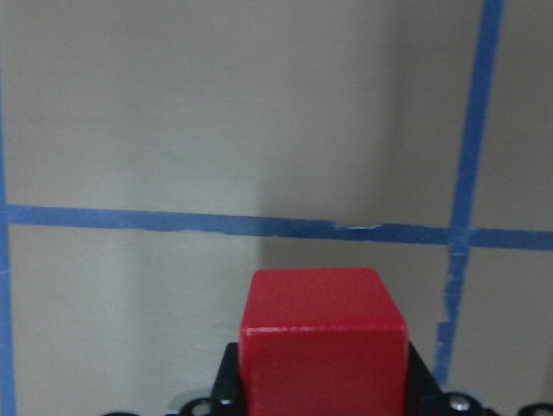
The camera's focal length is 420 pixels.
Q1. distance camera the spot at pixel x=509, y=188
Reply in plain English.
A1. I'd estimate 20.6 cm.

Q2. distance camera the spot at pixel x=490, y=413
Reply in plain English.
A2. I'd estimate 10.6 cm.

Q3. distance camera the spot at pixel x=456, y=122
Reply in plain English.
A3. I'd estimate 20.2 cm.

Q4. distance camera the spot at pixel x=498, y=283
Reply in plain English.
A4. I'd estimate 21.4 cm.

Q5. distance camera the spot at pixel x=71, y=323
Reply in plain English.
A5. I'd estimate 22.9 cm.

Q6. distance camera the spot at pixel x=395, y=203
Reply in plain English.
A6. I'd estimate 21.0 cm.

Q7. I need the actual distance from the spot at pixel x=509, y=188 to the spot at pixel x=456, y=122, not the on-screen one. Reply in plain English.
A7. That's roughly 4.3 cm.

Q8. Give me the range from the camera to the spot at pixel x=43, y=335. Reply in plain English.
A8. Estimated at 23.1 cm.

